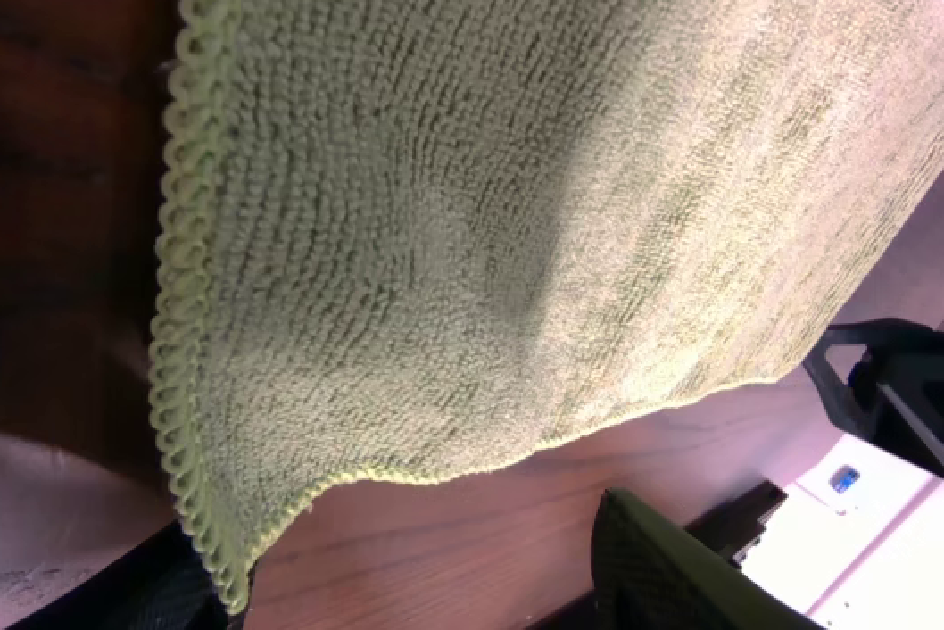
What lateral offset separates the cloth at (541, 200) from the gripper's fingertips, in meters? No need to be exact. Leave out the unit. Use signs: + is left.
-0.02
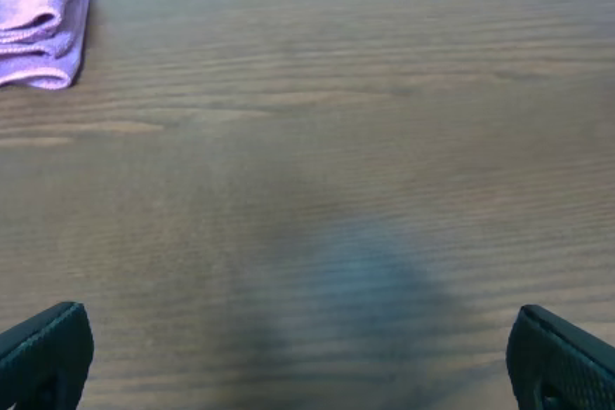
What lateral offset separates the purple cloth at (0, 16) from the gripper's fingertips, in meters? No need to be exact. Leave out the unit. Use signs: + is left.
0.22
